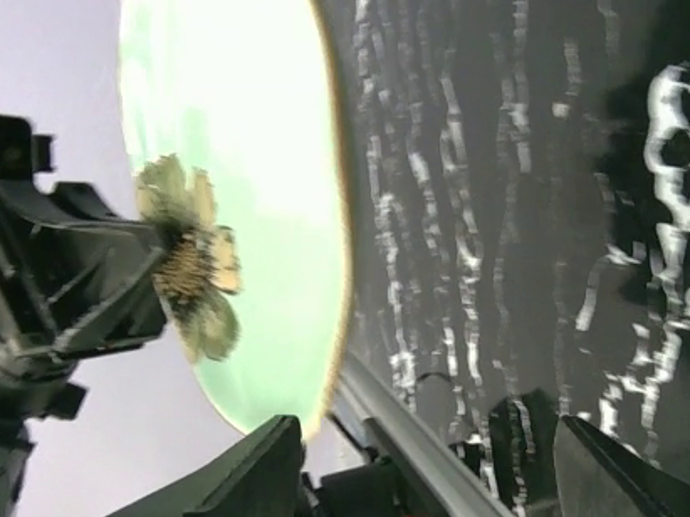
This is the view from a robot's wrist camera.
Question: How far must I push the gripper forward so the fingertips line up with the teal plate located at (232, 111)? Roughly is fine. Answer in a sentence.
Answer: Depth-wise, along the approach, the teal plate lies in front of the fingers by 12 cm.

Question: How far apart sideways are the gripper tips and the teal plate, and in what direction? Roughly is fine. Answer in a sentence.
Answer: Seen from the wrist camera, the teal plate is offset from the fingertips by 7 cm to the left.

